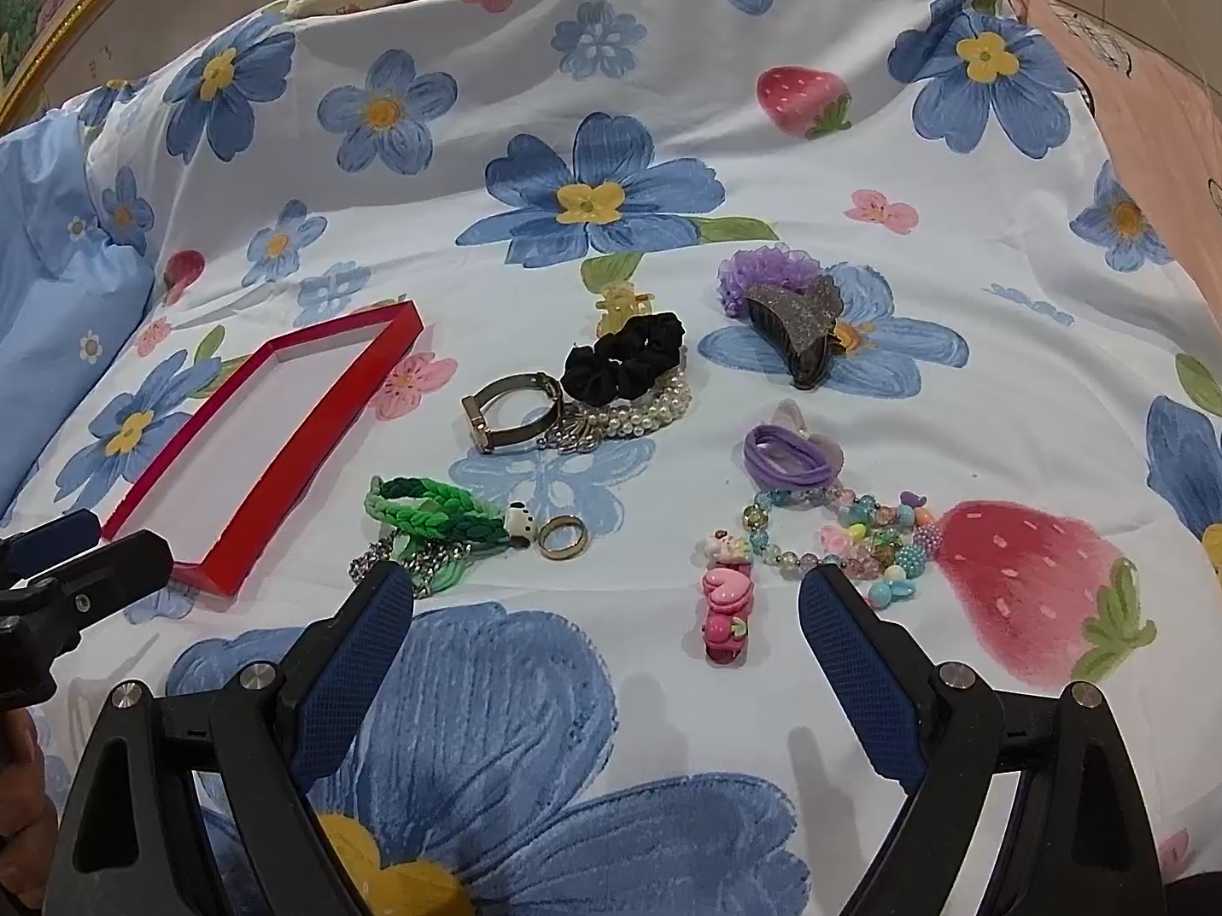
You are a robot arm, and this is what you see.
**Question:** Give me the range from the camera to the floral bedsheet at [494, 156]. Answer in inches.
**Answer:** 22.1 inches

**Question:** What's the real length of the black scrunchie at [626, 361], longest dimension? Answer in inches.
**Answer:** 3.1 inches

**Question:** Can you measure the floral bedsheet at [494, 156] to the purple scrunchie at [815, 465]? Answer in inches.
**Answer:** 20.7 inches

